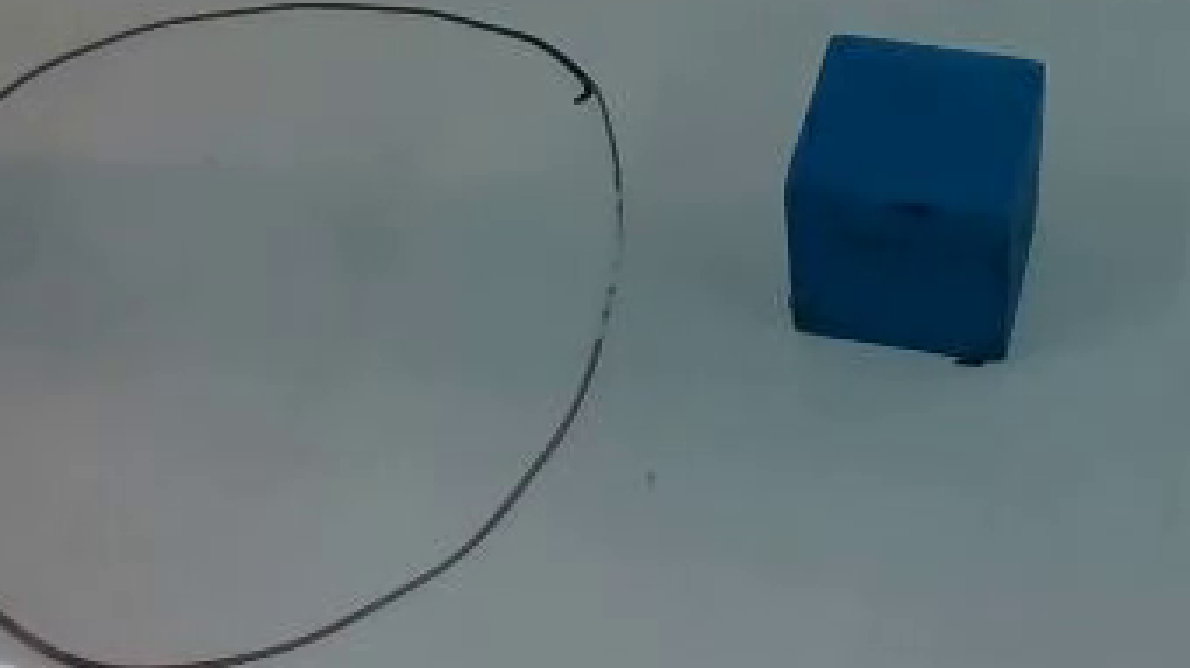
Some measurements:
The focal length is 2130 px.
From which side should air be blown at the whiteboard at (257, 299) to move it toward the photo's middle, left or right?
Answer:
left
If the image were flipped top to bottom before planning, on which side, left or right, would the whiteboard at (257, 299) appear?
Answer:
left
